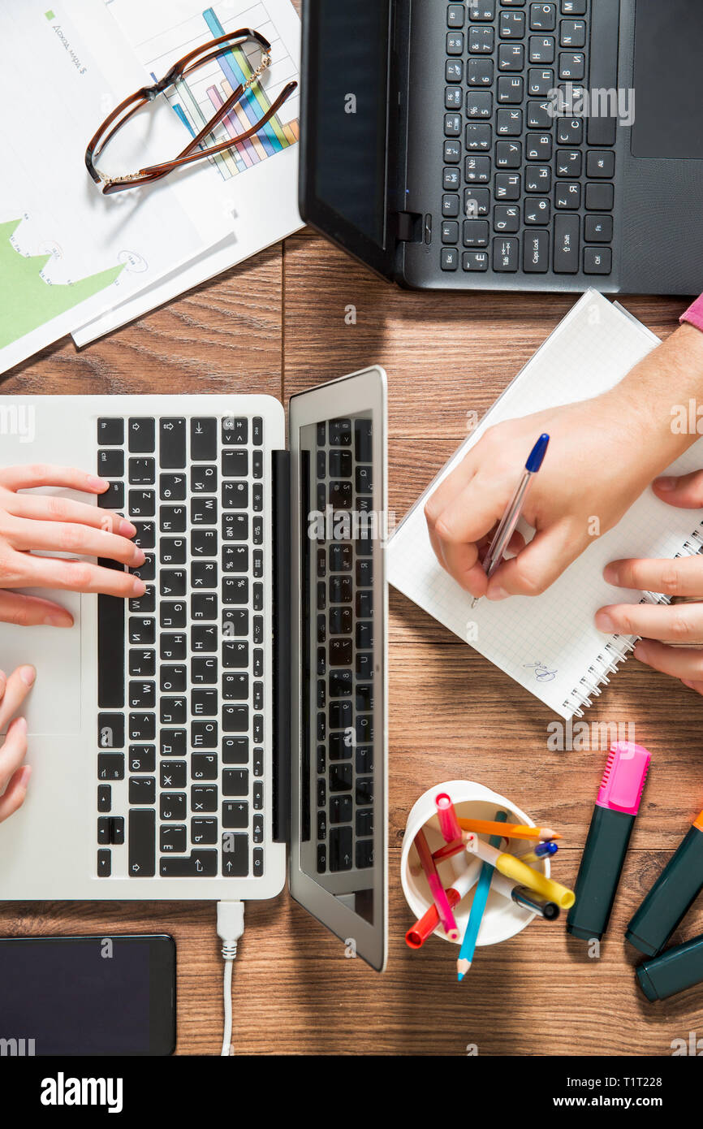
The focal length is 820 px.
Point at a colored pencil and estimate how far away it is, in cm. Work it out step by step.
Position in the image: (477, 909)
Edges: (459, 981), (502, 812)
Apparent size = sqrt((502 - 459)^2 + (981 - 812)^2) = 174 px
Actual size: about 9.5 cm
Depth = focal length * actual size / apparent size = 820 * 9.5 / 174 = 44.8 cm
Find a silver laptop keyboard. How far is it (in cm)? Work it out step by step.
Position in the image: (185, 651)
Edges: (178, 877), (188, 420)
Apparent size = sqrt((188 - 178)^2 + (877 - 420)^2) = 457 px
Actual size: about 26.4 cm
Depth = focal length * actual size / apparent size = 820 * 26.4 / 457 = 47.4 cm
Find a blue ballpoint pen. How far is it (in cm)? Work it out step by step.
Position in the image: (512, 512)
Edges: (472, 607), (546, 434)
Apparent size = sqrt((546 - 472)^2 + (607 - 434)^2) = 188 px
Actual size: about 9.9 cm
Depth = focal length * actual size / apparent size = 820 * 9.9 / 188 = 43.2 cm
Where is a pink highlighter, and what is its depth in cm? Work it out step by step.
Position in the image: (607, 840)
Edges: (584, 940), (632, 743)
Apparent size = sqrt((632 - 584)^2 + (940 - 743)^2) = 203 px
Actual size: about 12.2 cm
Depth = focal length * actual size / apparent size = 820 * 12.2 / 203 = 49.3 cm
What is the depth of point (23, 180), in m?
0.49
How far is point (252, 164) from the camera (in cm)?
49.3
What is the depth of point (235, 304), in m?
0.50
